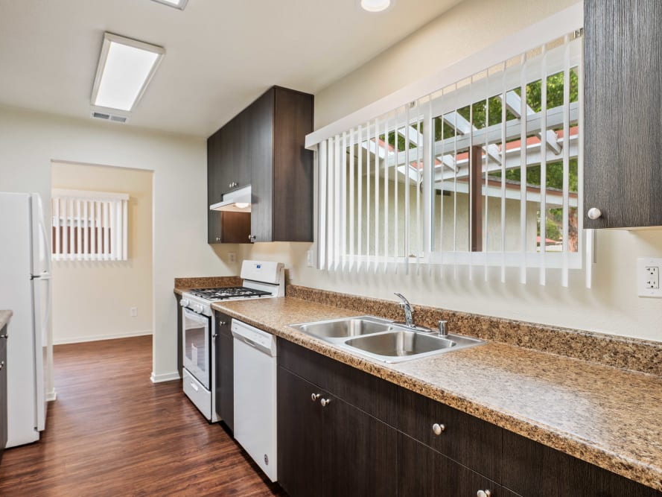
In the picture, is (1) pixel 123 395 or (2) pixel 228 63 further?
(1) pixel 123 395

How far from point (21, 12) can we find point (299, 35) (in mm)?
1292

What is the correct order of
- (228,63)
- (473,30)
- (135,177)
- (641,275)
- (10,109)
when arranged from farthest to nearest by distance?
(135,177)
(10,109)
(228,63)
(473,30)
(641,275)

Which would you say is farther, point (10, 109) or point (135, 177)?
point (135, 177)

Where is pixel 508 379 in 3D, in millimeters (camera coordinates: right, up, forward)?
(522, -385, 1166)

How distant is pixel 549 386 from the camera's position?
1.10m

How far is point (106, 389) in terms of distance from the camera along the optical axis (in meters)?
3.58

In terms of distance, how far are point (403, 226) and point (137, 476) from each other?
77.7 inches

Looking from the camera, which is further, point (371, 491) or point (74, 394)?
point (74, 394)

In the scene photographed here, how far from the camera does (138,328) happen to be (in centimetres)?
576

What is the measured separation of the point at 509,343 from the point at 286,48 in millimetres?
1908

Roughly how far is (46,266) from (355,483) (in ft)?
8.76

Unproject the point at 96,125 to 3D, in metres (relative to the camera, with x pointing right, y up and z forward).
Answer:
(-2.02, 1.06, 3.53)

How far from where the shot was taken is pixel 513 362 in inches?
52.9

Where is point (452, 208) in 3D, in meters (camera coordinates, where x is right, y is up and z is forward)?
(0.55, 0.18, 1.80)

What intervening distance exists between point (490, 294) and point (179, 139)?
333cm

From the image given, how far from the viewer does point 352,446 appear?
1.50 meters

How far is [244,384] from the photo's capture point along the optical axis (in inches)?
92.2

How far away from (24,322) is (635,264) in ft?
10.4

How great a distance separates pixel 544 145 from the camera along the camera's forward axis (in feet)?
4.62

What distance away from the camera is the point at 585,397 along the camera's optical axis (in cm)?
102

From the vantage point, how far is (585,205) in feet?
3.41

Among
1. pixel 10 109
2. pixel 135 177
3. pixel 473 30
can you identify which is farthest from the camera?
pixel 135 177
